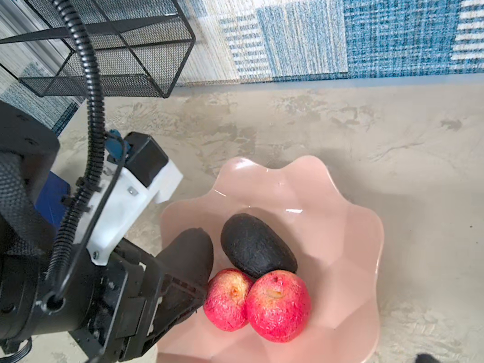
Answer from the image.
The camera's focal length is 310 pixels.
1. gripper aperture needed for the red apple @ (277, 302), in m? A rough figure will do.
0.06 m
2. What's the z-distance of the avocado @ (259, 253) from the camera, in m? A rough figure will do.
0.31 m
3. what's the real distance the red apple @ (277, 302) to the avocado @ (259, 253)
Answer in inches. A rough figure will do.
2 in
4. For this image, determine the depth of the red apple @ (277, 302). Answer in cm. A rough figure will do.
28 cm
